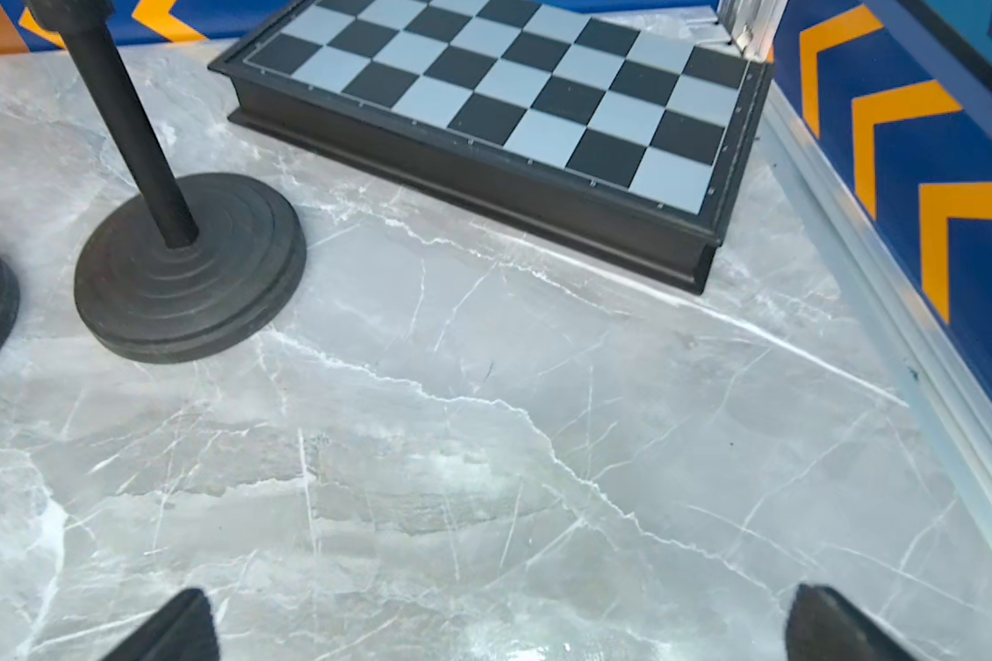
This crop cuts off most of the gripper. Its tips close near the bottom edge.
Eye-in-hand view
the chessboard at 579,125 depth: 33.3 cm
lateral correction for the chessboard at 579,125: 3.9 cm to the right
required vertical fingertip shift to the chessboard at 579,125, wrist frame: 1.4 cm up
